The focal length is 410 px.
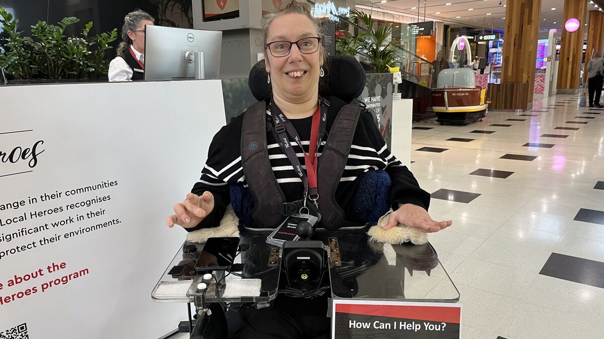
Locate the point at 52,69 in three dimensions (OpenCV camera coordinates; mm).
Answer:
(-1122, -447, 1852)

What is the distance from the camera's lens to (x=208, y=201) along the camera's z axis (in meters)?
1.23

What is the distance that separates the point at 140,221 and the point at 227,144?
61cm

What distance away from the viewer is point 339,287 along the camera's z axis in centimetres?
87

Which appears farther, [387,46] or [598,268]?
[387,46]

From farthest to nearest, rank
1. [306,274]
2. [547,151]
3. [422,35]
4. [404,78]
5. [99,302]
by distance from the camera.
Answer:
[422,35] > [404,78] > [547,151] > [99,302] > [306,274]

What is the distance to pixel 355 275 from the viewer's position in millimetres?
934

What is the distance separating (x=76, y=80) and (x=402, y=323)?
1770 mm

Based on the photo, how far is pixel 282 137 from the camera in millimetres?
1294

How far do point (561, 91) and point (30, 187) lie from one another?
1807 centimetres

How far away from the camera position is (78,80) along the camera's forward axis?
189 cm

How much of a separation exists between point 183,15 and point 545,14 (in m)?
19.5

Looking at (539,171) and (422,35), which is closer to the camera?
(539,171)

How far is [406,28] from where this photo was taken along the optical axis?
9.30 m

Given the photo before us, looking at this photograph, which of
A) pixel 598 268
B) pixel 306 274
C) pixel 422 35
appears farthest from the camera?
pixel 422 35

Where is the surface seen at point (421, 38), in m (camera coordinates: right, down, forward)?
(3.84, -4.22, 13.30)

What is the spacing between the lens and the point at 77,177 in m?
1.43

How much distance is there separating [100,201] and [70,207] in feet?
0.37

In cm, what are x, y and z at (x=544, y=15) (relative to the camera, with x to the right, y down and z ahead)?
(1132, -718, 1923)

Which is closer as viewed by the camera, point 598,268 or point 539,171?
point 598,268

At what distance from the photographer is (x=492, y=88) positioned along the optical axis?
34.2 feet

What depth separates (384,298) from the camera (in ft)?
2.68

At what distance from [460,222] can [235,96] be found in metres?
1.97
